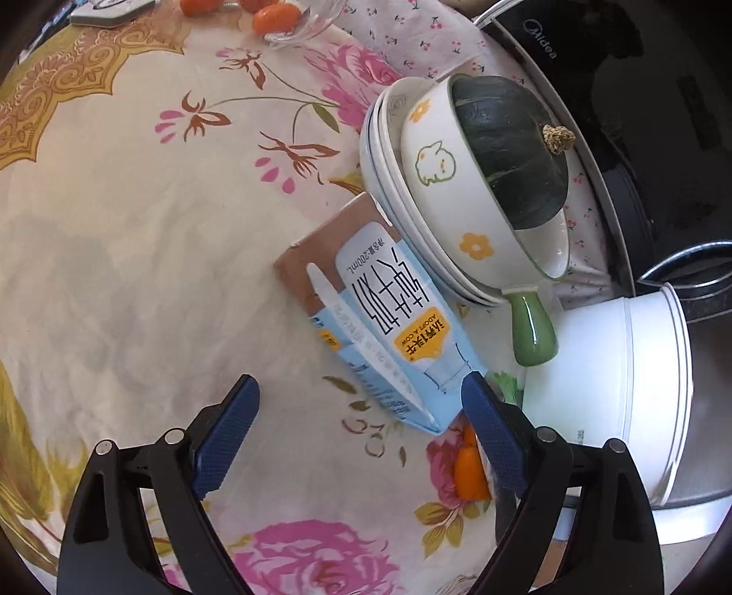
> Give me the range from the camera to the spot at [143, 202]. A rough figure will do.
It's 97 millimetres away.
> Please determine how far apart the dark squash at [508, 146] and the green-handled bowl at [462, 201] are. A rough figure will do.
Close to 39 millimetres.
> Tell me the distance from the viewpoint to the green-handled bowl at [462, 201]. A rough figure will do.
It's 121 millimetres away.
